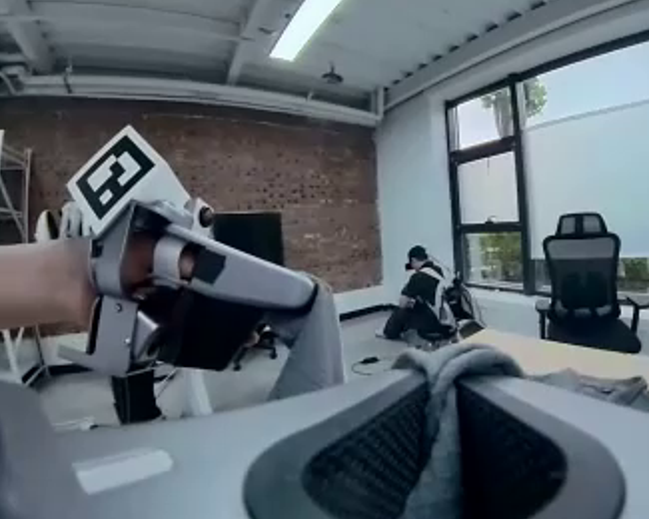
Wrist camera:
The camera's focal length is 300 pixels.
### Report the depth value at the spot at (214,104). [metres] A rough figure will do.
3.1

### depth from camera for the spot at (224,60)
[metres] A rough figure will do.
2.8

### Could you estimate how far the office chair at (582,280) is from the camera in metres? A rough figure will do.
1.4

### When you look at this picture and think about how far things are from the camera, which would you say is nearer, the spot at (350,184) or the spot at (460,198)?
spot at (460,198)

